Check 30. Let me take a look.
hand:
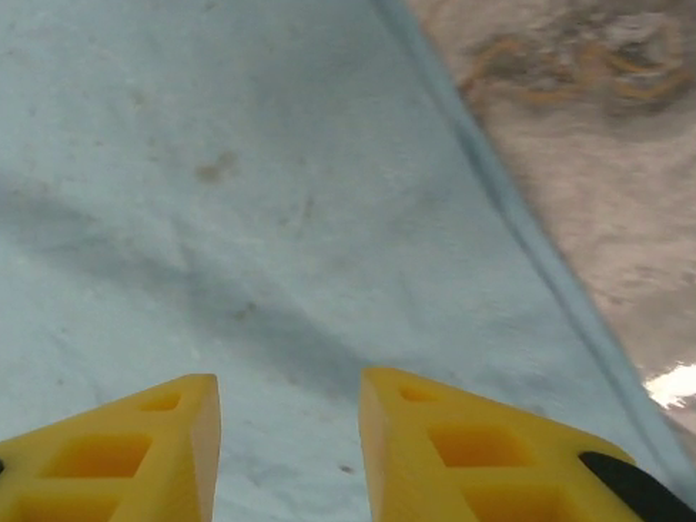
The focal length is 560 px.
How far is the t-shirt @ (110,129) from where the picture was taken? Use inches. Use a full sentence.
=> The distance from the camera to the t-shirt @ (110,129) is 6.7 inches.
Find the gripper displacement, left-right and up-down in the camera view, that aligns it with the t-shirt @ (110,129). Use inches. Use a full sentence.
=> For a straight-on approach to the t-shirt @ (110,129), shift the end effector 2.1 inches to the left and 0.6 inches up.
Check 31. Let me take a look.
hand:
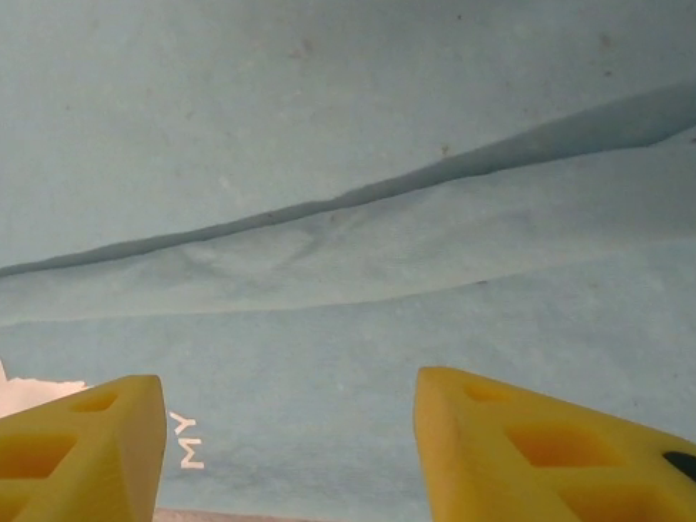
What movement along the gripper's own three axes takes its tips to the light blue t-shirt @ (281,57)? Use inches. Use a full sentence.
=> For the jaws to reach the light blue t-shirt @ (281,57), they need to travel 0.0 inches to the left, 1.4 inches up and 3.9 inches forward.
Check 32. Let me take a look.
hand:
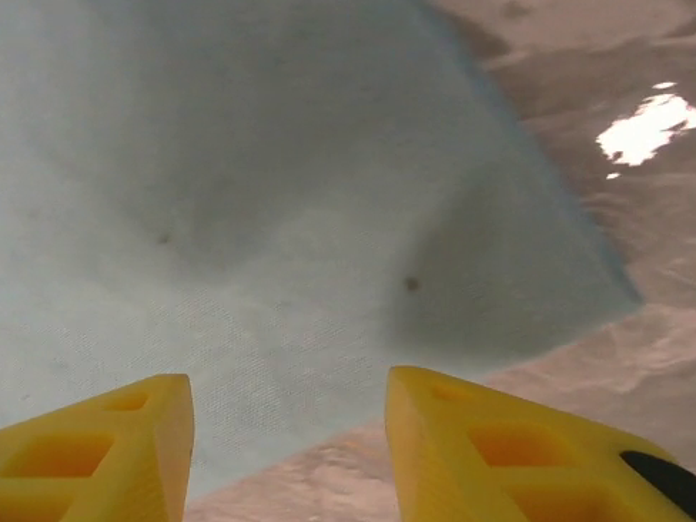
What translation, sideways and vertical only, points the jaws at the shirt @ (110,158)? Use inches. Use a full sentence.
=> To face the shirt @ (110,158) head-on, the hand should translate 1.3 inches to the left and 1.2 inches up.
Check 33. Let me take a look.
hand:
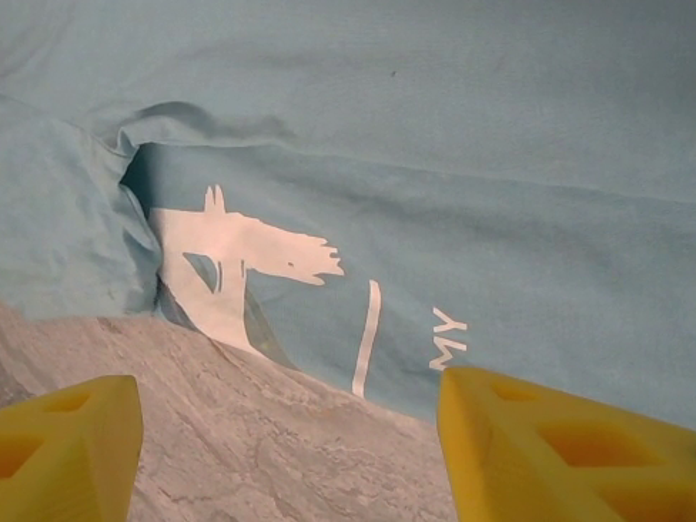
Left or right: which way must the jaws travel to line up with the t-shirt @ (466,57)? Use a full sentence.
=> The side of the gripper that the t-shirt @ (466,57) is on is the right.
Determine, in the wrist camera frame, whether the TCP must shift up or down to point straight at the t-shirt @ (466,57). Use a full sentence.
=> To line up on the t-shirt @ (466,57), the camera view shows the gripper should go up.
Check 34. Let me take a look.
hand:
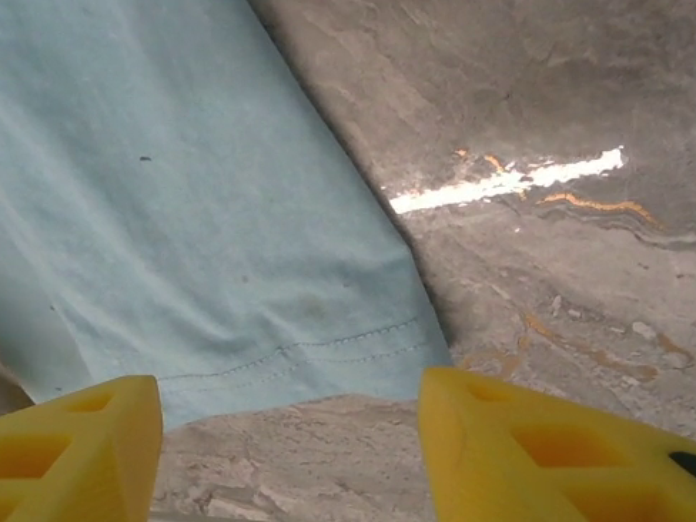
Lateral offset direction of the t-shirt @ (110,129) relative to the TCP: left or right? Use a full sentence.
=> Compared with the jaws, the t-shirt @ (110,129) is off to the left.
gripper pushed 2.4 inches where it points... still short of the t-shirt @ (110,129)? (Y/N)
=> Y.
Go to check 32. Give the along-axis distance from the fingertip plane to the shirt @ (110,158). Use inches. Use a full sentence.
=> The remaining forward travel before the fingers are even with the shirt @ (110,158) is 1.2 inches.
